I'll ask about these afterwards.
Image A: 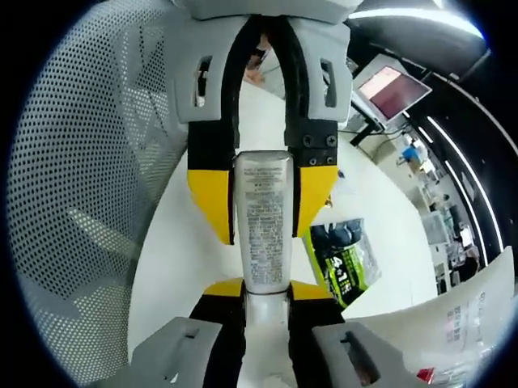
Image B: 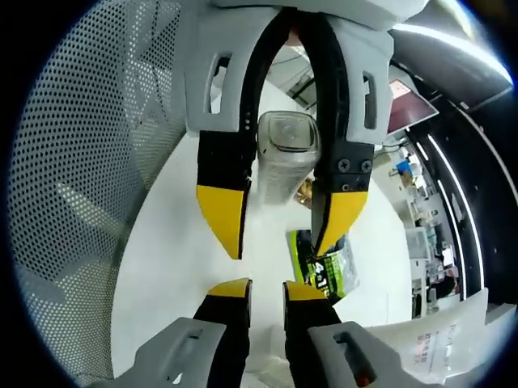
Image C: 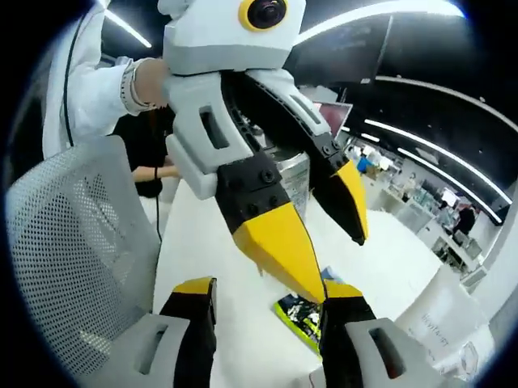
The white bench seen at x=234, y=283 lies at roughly 223 millimeters from the camera.
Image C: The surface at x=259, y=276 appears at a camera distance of 249 millimeters.
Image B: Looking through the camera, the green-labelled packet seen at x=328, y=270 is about 222 millimeters away.
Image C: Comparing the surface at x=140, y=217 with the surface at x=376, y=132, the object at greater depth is the surface at x=376, y=132.
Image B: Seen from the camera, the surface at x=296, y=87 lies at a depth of 1466 millimeters.
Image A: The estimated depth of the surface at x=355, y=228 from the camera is 261 millimeters.
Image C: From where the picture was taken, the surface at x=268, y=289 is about 233 millimeters away.
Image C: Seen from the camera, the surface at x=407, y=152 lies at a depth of 3654 millimeters.
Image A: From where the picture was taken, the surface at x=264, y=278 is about 93 millimeters away.
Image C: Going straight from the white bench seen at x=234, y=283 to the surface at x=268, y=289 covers 51 millimeters.
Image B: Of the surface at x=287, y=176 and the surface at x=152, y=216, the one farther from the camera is the surface at x=152, y=216.
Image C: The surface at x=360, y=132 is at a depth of 4215 millimeters.
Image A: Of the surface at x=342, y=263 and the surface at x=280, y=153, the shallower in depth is the surface at x=280, y=153.
